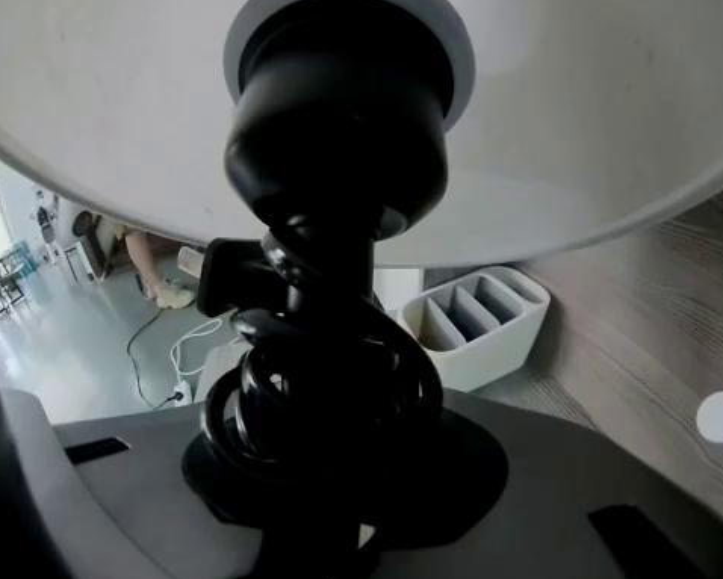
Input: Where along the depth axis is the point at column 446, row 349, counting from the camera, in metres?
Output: 0.246 metres
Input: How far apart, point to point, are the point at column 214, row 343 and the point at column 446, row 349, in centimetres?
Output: 104.5 centimetres
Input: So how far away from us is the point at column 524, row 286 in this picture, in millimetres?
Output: 248 millimetres
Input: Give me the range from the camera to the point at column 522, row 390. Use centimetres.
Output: 24.0 centimetres
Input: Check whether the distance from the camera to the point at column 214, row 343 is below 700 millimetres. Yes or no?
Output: no
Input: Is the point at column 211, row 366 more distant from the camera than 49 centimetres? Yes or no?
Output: no
